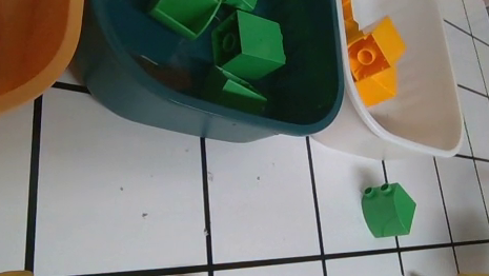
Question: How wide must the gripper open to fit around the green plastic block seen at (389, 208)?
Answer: I'd say 4.2 centimeters.

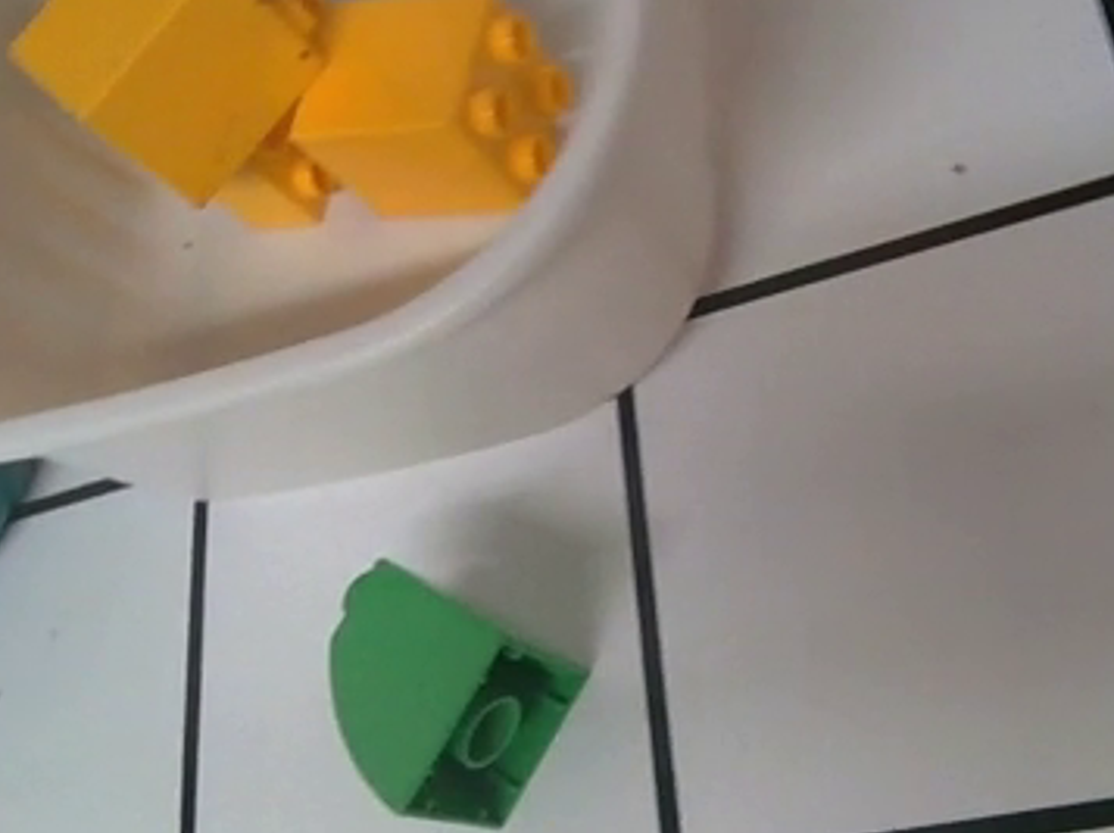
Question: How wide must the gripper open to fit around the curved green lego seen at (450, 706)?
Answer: I'd say 4.0 centimeters.

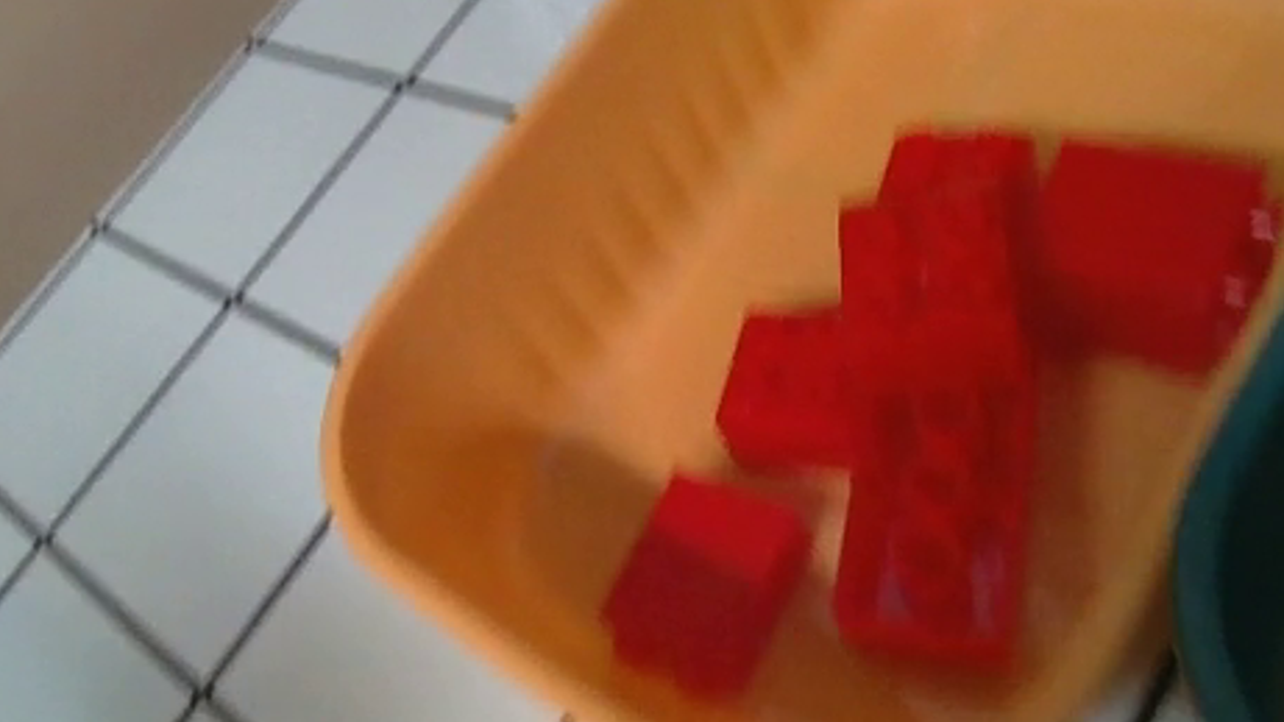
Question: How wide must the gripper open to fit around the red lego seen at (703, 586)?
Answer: I'd say 3.4 centimeters.

